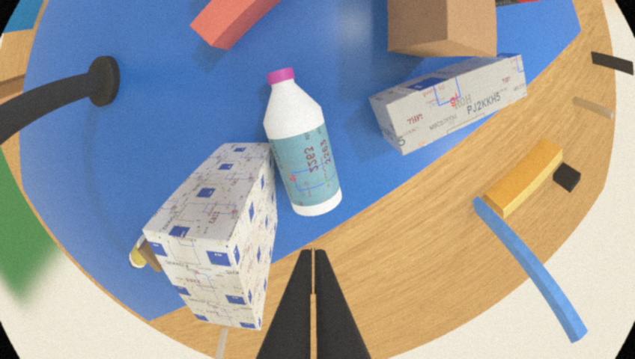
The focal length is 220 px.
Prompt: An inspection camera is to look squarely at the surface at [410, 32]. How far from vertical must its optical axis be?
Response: 90°

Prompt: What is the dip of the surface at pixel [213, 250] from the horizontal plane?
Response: 0°

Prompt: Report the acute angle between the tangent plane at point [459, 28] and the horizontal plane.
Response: 0°

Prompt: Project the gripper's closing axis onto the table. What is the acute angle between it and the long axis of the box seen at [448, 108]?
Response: 27°

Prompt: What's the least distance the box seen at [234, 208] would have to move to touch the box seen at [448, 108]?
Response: 14.3 cm

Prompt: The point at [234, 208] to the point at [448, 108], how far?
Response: 24.3 cm

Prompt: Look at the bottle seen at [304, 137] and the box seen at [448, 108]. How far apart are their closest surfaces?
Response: 6.5 cm

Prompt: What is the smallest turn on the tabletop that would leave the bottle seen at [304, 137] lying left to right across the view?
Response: 76°

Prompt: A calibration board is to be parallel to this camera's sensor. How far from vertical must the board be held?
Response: 62°

